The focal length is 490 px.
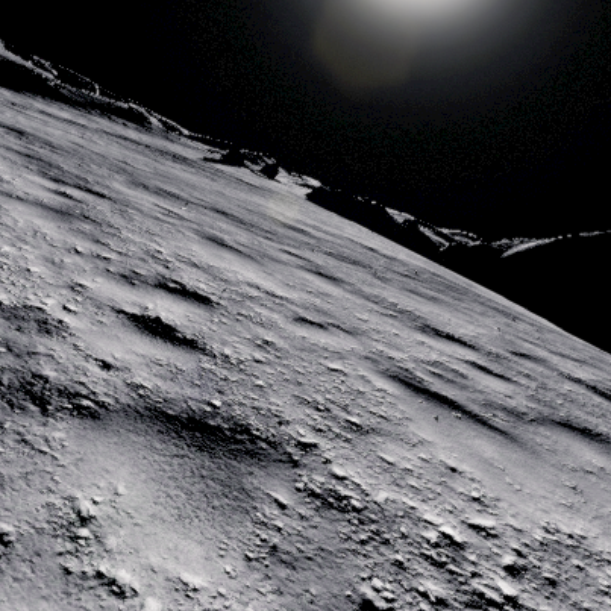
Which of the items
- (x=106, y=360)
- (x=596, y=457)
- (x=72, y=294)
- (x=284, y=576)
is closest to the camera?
(x=284, y=576)

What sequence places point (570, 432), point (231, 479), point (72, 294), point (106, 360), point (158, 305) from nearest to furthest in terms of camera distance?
point (231, 479), point (106, 360), point (72, 294), point (158, 305), point (570, 432)

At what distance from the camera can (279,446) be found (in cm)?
249

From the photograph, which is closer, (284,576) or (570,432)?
(284,576)

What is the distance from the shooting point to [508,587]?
7.28ft

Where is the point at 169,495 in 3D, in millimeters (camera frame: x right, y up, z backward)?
(-524, -716, -1826)

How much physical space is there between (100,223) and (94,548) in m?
4.72

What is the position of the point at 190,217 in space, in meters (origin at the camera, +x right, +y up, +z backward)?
(-2.12, 1.61, -8.58)

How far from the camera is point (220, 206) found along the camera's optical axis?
12.0 m

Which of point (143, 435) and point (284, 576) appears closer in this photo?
point (284, 576)

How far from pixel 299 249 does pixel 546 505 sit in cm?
726

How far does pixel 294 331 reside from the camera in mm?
4482

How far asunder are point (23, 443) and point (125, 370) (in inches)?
32.7

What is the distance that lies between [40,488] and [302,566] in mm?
958

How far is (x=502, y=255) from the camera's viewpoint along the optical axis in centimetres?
3113

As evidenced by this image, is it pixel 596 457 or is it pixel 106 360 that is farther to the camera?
pixel 596 457

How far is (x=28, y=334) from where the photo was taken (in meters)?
2.47

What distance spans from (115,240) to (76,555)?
4136mm

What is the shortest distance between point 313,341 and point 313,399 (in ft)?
4.00

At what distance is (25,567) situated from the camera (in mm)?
1311

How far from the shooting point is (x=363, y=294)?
7637 millimetres

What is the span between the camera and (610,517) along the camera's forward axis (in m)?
3.38

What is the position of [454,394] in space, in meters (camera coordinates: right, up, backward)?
(1.29, -0.79, -4.57)
